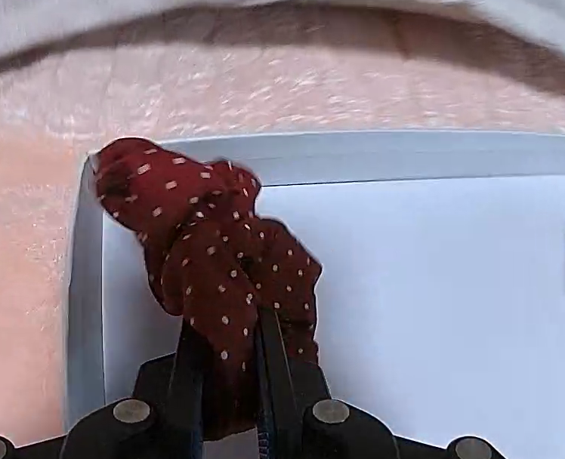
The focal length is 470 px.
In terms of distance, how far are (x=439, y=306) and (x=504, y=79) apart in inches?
6.89

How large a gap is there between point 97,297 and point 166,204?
69 mm

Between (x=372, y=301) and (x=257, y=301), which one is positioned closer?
(x=257, y=301)

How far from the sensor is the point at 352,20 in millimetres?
276

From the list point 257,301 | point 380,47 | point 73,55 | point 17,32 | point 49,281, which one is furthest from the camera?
point 380,47

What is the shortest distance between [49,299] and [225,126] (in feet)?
0.376

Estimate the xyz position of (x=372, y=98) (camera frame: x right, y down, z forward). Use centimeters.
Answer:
(5.0, -7.1, 24.6)

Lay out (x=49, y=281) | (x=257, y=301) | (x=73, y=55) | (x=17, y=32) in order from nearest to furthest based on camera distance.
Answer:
(x=257, y=301) → (x=49, y=281) → (x=17, y=32) → (x=73, y=55)

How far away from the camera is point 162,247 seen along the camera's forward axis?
0.127 m

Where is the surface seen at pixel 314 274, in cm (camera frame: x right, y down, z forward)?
(1.0, 1.4, 14.3)

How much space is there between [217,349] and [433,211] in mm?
151

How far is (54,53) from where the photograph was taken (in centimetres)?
21.8

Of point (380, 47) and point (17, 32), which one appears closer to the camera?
point (17, 32)

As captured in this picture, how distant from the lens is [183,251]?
0.403 feet

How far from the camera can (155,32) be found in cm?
24.1

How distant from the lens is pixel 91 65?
0.725ft

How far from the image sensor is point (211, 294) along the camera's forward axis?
0.379 ft

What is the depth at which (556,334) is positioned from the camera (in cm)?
20.4

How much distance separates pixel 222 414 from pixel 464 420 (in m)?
0.129

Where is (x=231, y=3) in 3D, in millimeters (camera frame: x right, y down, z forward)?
(-23, -110, 207)

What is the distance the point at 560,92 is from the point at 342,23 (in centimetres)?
16.9

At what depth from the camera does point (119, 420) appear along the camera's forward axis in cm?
7.0

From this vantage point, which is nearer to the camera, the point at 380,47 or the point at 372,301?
the point at 372,301
